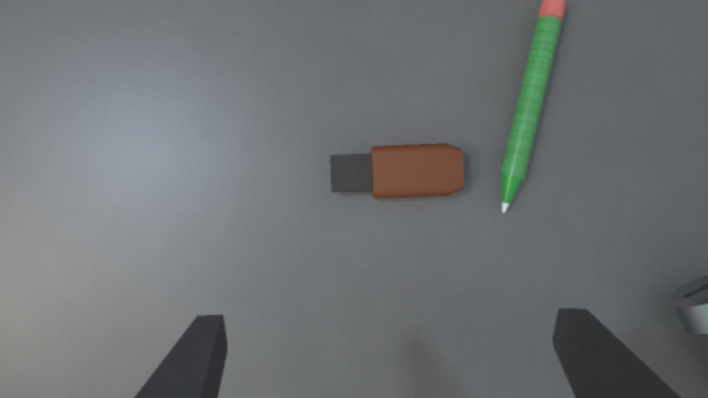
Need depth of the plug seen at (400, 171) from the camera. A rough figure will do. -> 0.24 m.
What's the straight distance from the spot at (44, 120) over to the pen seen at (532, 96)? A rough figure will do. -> 0.20 m.
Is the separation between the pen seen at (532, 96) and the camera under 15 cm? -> No.
